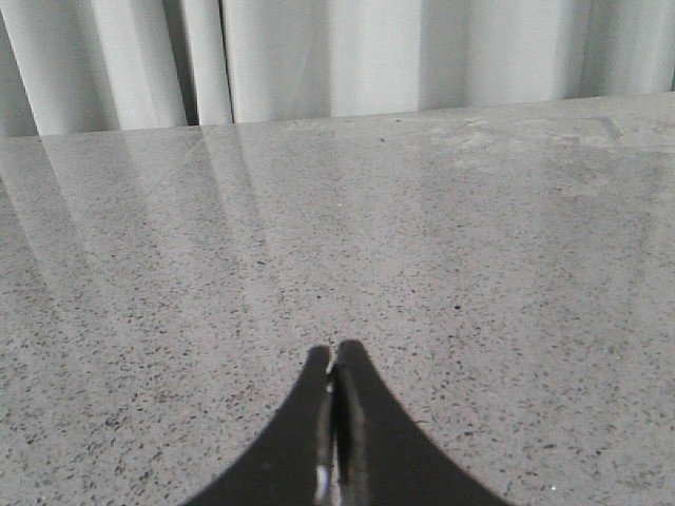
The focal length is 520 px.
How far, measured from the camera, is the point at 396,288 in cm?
29.0

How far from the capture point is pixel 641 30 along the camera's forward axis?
59.2 cm

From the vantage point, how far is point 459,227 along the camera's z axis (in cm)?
35.0

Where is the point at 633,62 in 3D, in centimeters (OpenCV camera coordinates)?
(34.9, -20.8, 61.1)

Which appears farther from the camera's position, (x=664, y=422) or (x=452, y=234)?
(x=452, y=234)

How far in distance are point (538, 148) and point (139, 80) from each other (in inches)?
18.27

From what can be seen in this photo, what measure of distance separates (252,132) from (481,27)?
29.0cm

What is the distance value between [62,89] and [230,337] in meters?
0.54

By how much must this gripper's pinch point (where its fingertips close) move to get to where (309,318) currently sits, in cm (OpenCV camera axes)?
(-1.6, 0.9, 15.5)

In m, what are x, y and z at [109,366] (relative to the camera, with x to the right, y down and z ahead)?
(-0.107, 0.060, 0.250)

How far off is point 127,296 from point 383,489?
0.897 feet

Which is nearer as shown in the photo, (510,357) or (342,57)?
(510,357)

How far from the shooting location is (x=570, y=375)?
0.22 meters

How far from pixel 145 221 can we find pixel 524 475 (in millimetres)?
321

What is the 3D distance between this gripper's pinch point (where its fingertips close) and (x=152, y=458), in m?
0.12

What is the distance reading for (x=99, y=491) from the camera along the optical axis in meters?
0.19

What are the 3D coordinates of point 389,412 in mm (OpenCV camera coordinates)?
(9, 28, 83)

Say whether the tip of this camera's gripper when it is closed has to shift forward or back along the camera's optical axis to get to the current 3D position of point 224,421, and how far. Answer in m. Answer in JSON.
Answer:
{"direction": "forward", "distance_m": 0.097}

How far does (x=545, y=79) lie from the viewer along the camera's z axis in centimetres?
61.7

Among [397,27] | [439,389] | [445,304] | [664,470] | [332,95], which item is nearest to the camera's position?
[664,470]

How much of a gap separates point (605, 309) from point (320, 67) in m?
0.47

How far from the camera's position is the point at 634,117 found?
1.756ft

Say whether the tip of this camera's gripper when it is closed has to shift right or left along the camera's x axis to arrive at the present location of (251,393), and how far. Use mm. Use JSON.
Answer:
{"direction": "left", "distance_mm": 39}

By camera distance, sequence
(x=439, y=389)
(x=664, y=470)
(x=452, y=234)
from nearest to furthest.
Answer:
(x=664, y=470), (x=439, y=389), (x=452, y=234)

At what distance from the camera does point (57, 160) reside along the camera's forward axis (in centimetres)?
56.3

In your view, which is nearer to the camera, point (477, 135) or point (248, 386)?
point (248, 386)

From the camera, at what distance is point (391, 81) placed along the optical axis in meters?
0.63
